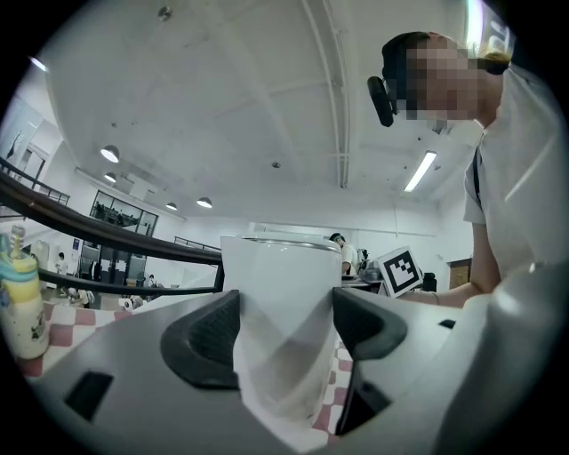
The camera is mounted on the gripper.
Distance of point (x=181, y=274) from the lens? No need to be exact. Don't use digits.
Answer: four hundred eighty-nine centimetres
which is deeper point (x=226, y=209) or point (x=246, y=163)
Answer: point (x=226, y=209)
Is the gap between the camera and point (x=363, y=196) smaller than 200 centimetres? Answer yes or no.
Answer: no
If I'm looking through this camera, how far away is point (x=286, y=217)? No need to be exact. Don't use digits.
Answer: four hundred ten centimetres
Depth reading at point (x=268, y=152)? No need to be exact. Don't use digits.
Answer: three hundred fifteen centimetres
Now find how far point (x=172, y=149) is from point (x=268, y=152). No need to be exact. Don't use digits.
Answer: three hundred four centimetres
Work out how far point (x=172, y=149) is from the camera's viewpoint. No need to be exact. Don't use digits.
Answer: three hundred three centimetres
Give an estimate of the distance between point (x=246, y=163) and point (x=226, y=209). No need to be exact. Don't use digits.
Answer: two hundred eighteen centimetres
